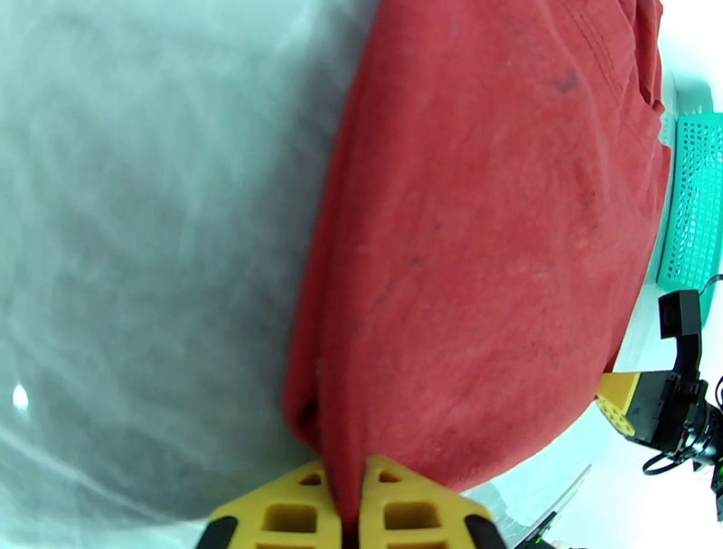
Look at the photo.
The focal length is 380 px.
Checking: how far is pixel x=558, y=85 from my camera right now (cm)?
approximately 9.4 cm
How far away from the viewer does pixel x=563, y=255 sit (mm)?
approximately 125 mm
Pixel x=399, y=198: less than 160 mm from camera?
yes
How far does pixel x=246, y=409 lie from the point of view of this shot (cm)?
approximately 7.8 cm
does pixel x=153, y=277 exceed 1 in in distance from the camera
yes
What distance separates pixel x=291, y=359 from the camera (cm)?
approximately 7.6 cm
